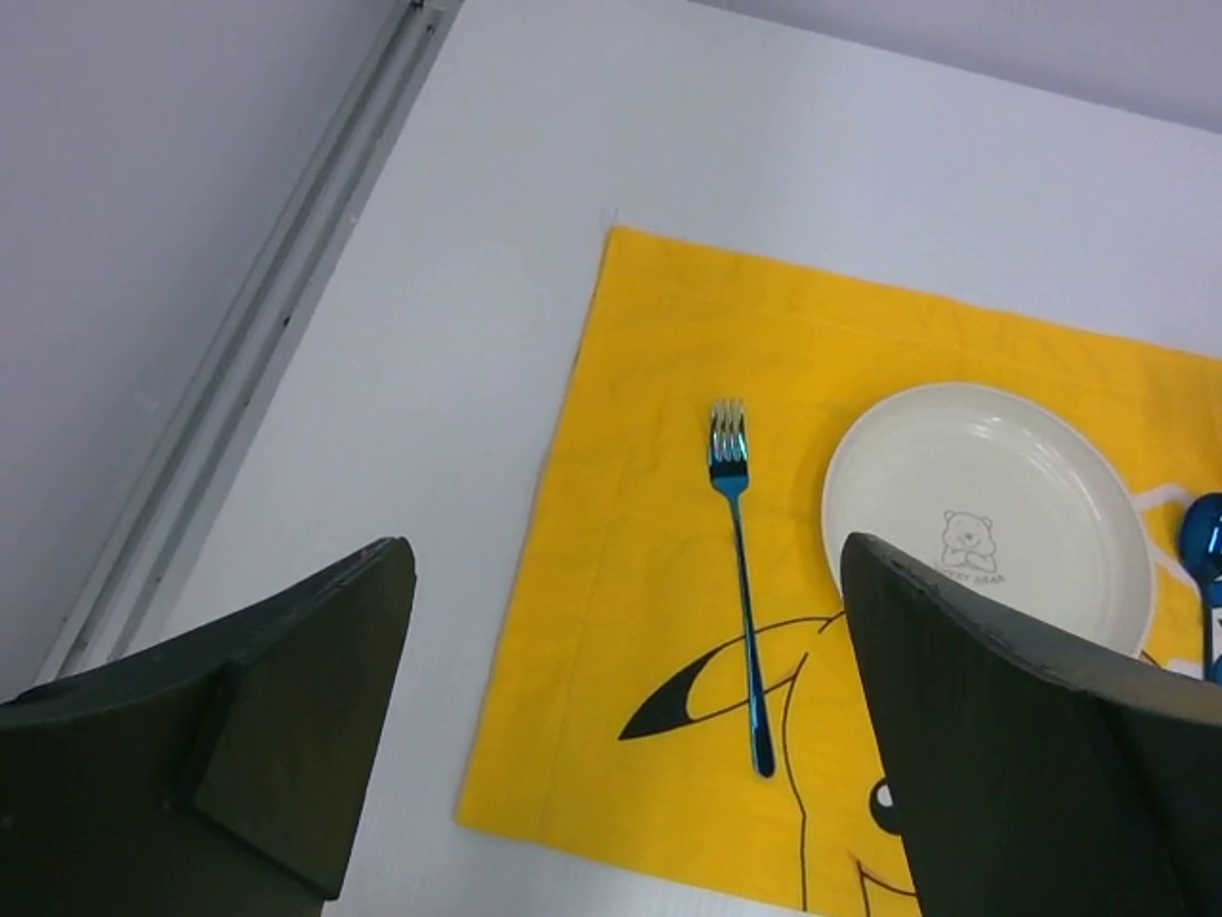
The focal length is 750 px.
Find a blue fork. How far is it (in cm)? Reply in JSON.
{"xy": [728, 430], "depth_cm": 45.9}
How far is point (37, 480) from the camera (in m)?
0.382
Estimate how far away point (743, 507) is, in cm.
44.4
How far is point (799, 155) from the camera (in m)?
0.562
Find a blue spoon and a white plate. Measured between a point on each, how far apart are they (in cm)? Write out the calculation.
Blue spoon: at (1194, 543), depth ~ 45.2 cm
White plate: at (974, 478), depth ~ 46.2 cm
Offset in the image plane ~ 13.7 cm
Depth offset = 46.2 - 45.2 = 1.0 cm
Straight-line distance = sqrt(offset in the image plane**2 + depth offset**2) = sqrt(13.7**2 + 1.0**2) = 13.7 cm
